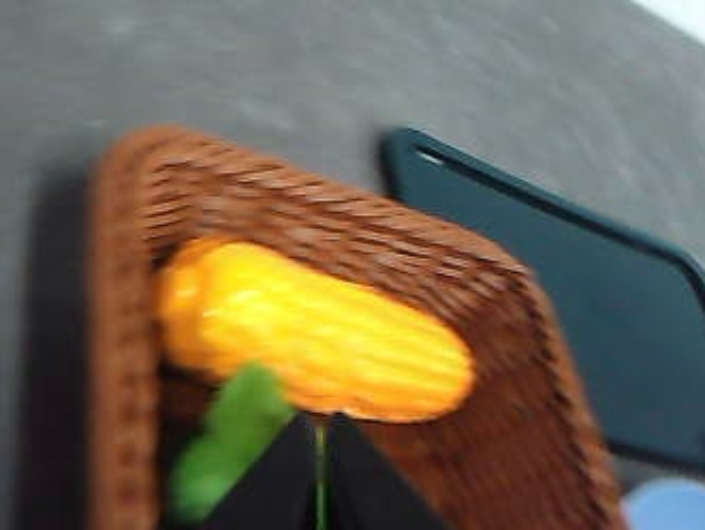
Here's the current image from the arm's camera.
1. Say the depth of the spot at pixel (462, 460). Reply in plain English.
It's about 379 mm away.
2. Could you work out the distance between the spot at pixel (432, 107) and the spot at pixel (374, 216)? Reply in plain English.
That's roughly 229 mm.
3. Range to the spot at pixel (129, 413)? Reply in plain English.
Maybe 244 mm.
